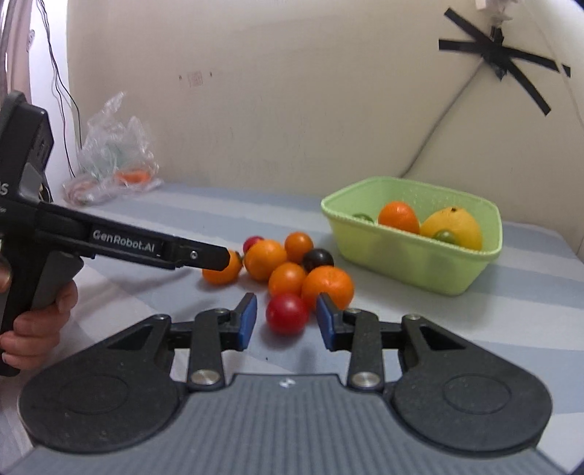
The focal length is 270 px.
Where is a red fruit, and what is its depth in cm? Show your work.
Position in the image: (287, 313)
Opposite edges: (265, 314), (310, 314)
Span in the image = 310 - 265 = 45 px
Real span: about 3.0 cm
Depth = focal length * real span / span in the image = 270 * 3.0 / 45 = 18.0 cm
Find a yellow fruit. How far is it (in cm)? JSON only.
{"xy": [453, 227], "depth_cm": 19.4}
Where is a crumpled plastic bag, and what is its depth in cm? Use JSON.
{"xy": [113, 157], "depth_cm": 50.3}
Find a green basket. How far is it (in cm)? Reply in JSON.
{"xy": [412, 263], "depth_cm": 19.8}
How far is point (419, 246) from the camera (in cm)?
18.4
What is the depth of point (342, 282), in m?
0.189
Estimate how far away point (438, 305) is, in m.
0.191
